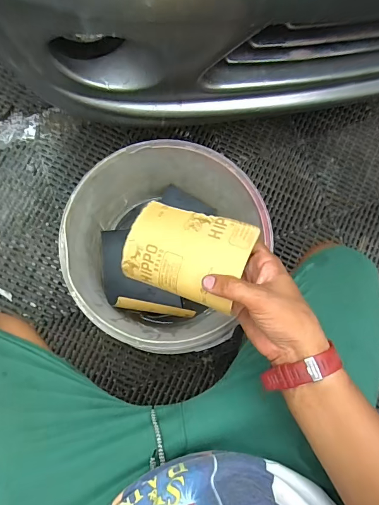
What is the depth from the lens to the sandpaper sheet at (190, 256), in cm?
40.3
